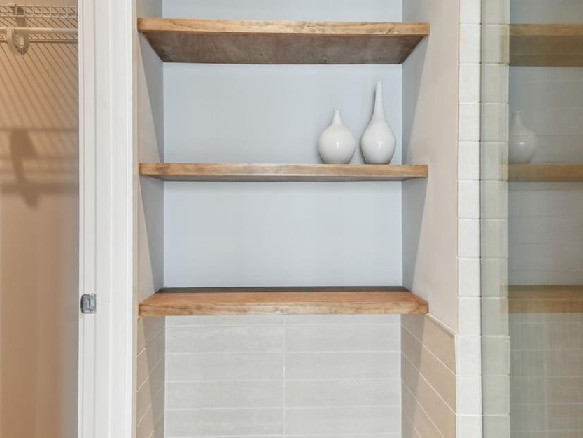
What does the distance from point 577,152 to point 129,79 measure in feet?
3.42

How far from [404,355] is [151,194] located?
0.98 m

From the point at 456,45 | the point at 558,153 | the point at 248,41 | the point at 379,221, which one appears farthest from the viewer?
the point at 379,221

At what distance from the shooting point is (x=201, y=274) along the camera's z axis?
2036 mm

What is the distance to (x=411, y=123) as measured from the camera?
190cm

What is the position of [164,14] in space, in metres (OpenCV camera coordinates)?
(-0.43, -0.70, 2.00)

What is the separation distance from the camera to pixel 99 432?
1475mm

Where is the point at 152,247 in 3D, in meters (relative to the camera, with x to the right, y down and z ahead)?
(-0.42, 0.09, 1.81)

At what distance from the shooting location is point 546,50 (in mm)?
1187

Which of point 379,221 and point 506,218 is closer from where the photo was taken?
point 506,218

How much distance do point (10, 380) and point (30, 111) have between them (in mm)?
926

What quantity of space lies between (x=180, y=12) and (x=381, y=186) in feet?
3.01

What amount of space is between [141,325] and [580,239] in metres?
1.10

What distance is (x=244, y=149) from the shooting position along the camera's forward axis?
6.69ft

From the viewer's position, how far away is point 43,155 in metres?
2.03

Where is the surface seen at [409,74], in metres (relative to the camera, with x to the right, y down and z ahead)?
(0.39, -0.48, 1.94)

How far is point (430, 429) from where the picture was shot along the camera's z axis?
163 cm

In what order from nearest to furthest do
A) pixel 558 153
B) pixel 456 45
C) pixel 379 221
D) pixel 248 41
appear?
pixel 558 153, pixel 456 45, pixel 248 41, pixel 379 221

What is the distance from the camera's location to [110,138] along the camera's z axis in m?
1.46

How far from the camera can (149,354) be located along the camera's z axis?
1.73m

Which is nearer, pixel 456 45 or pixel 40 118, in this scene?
pixel 456 45

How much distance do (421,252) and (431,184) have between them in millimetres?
228

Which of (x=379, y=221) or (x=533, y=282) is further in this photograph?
(x=379, y=221)
